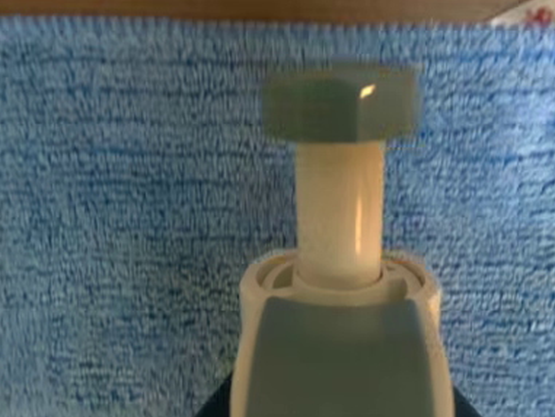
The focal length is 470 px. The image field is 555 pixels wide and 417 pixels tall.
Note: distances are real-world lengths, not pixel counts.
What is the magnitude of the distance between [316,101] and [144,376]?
9.6 centimetres

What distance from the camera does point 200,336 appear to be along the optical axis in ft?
0.418

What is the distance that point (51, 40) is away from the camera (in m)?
0.118

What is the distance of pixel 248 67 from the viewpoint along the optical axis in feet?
0.373

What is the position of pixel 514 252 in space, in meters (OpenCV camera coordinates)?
(0.059, 0.011, 0.113)

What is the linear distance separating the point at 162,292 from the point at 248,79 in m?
0.059

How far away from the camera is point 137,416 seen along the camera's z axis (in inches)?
5.26

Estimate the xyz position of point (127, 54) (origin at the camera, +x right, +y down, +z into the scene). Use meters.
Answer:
(-0.036, -0.037, 0.117)

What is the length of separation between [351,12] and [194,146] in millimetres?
50

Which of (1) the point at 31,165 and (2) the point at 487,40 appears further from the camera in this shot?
(1) the point at 31,165

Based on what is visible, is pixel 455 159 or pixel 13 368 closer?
pixel 455 159

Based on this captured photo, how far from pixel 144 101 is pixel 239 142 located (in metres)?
0.025

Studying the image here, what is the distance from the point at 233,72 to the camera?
11.4cm

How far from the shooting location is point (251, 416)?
0.214ft

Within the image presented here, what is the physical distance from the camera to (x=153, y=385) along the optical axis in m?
0.131

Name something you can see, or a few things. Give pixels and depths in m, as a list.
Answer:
- cloth [40, 156]: 0.124 m

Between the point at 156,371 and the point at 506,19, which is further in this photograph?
the point at 156,371

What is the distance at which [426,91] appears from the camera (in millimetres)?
108
